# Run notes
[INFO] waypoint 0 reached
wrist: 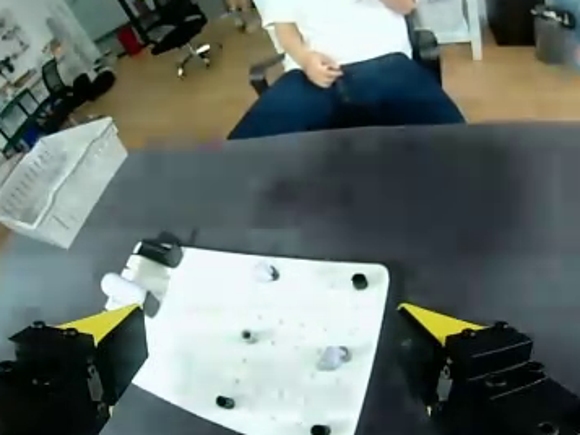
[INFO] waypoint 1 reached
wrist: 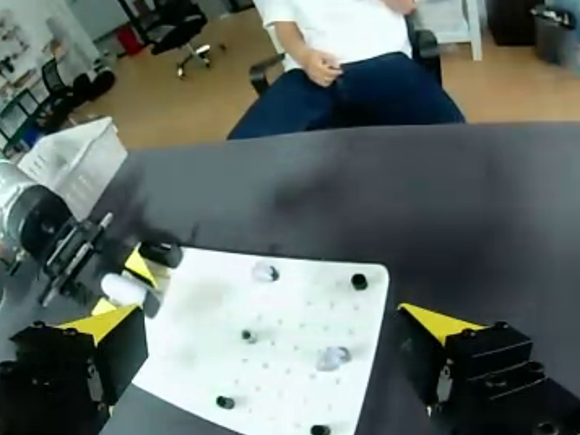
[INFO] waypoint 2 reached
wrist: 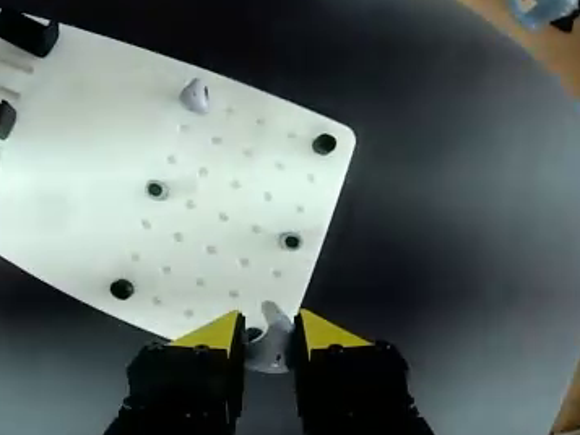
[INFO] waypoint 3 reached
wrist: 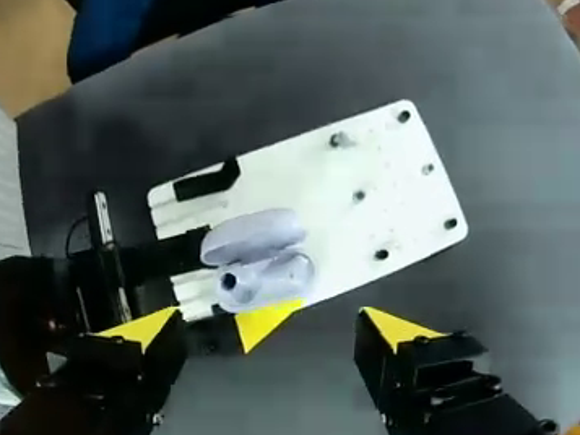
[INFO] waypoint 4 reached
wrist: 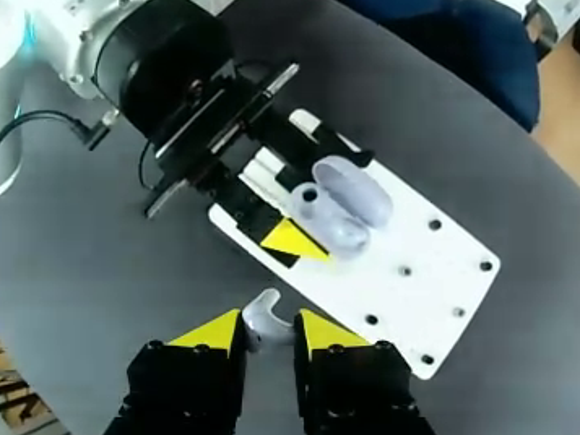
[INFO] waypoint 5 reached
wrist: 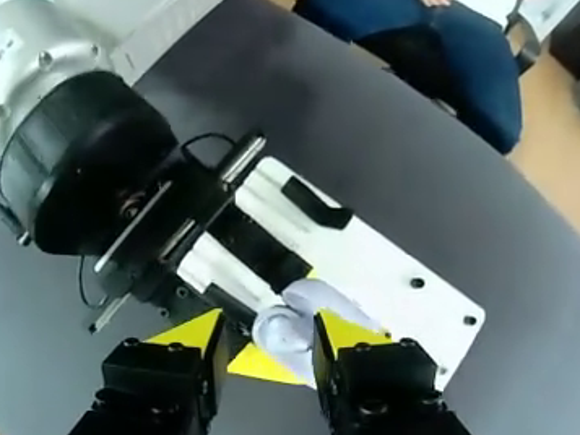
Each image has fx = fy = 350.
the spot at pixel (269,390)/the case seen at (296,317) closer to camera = case seen at (296,317)
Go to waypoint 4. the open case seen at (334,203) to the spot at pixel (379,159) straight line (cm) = 21.7
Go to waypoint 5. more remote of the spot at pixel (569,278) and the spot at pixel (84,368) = spot at pixel (569,278)
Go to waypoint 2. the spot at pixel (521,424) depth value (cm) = 25.0
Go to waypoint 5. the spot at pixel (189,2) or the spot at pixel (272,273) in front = spot at pixel (272,273)
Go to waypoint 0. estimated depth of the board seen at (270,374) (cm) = 25.2
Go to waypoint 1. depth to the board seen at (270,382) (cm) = 24.8
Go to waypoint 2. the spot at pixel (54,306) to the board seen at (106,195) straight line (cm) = 8.0
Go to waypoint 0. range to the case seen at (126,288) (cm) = 30.4
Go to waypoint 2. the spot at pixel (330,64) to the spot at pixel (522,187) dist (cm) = 19.7
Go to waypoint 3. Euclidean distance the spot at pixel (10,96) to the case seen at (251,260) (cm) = 182.8
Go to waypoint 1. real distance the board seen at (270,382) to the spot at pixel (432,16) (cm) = 194.1
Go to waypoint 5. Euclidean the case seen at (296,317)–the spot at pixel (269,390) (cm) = 20.2
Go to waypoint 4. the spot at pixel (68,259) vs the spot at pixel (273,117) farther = spot at pixel (68,259)
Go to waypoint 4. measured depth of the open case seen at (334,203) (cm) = 17.8
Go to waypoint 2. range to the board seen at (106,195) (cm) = 17.9
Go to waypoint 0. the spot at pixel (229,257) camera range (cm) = 34.0
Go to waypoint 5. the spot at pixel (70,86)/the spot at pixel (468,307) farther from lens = spot at pixel (468,307)
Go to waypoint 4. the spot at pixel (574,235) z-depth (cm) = 35.5
